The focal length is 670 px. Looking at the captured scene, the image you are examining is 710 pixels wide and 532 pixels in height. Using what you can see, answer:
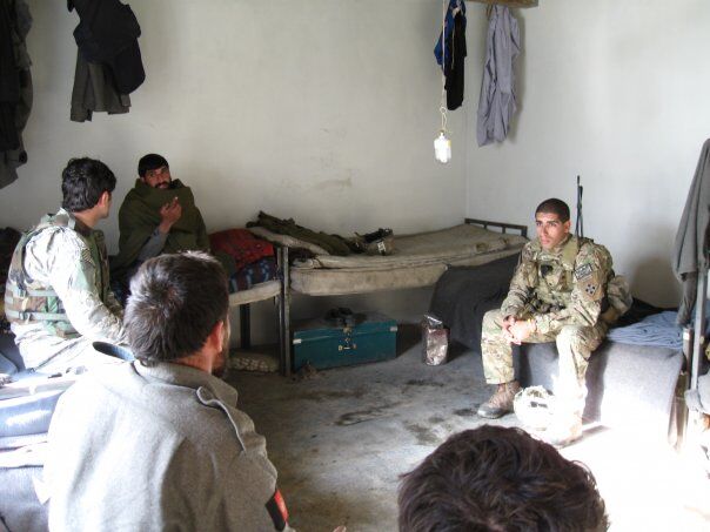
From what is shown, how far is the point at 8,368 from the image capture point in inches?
116

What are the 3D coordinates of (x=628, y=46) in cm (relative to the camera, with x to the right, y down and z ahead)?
(178, -143, 436)

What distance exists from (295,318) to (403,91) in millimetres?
2099

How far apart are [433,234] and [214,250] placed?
2.10 m

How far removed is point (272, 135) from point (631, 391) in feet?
10.0

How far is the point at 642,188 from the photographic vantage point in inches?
171

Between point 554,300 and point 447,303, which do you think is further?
point 447,303

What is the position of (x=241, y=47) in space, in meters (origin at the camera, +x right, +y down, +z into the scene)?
(-0.82, -1.57, 4.80)

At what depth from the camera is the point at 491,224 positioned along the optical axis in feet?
18.7

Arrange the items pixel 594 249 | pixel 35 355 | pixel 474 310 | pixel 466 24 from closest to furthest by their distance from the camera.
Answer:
1. pixel 35 355
2. pixel 594 249
3. pixel 474 310
4. pixel 466 24

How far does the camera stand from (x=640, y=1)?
4250 millimetres

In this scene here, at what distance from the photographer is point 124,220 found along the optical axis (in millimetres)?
4004

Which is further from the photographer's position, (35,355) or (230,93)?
(230,93)

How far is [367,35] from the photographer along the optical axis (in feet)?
17.4

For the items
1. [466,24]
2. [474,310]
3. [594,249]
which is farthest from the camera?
[466,24]

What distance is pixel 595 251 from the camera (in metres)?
3.62

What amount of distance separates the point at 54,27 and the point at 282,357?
2523mm

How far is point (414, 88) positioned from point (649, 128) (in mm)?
2029

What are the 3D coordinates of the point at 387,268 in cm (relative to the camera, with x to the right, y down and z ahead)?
(23, 2, 469)

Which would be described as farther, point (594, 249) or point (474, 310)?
point (474, 310)

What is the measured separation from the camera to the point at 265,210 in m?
5.07

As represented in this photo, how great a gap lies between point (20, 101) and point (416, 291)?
3427 mm

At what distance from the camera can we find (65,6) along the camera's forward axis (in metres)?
4.11
